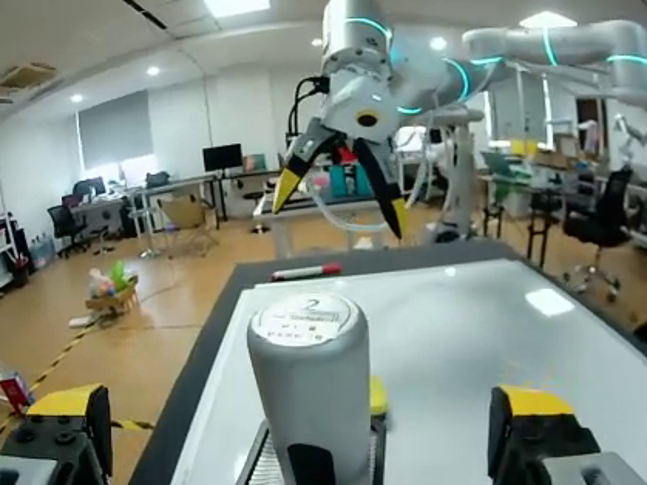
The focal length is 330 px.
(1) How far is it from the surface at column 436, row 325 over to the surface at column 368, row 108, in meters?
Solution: The surface at column 436, row 325 and the surface at column 368, row 108 sit about 0.313 m from each other.
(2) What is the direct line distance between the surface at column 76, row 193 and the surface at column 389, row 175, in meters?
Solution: The estimated distance from the surface at column 389, row 175 to the surface at column 76, row 193 is 5.718 m.
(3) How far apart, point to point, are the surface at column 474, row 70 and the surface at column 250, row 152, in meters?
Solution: The actual distance between the surface at column 474, row 70 and the surface at column 250, row 152 is close to 4.629 m.
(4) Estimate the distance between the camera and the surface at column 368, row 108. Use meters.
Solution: The camera is separated from the surface at column 368, row 108 by 0.332 m.
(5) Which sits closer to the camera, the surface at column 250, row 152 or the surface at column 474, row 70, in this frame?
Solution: Looking at the surface at column 250, row 152 and the surface at column 474, row 70, the camera sits closer to the surface at column 474, row 70.
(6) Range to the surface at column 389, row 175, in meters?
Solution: Measured from the camera, the surface at column 389, row 175 is 0.395 m away.
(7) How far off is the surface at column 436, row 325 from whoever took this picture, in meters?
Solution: The estimated depth of the surface at column 436, row 325 from the camera is 0.451 m.
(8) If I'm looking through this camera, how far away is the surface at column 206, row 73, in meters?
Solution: The surface at column 206, row 73 lies at roughly 4.429 m from the camera.
